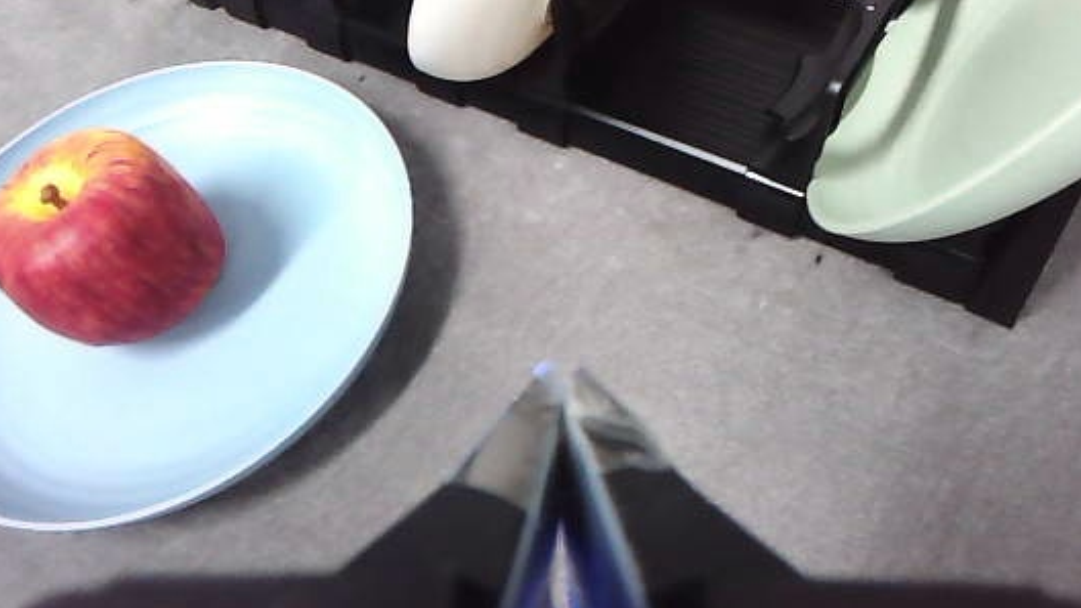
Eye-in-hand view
I'm about to grab the apple seen at column 99, row 238. How wide is it (inches)? A rough figure will do. 3
What's the z-distance of the apple seen at column 99, row 238 from the camera (inches)? A rough figure will do. 12
Given the plate seen at column 201, row 369 and the rack seen at column 690, row 70, return the one farther from the camera. rack
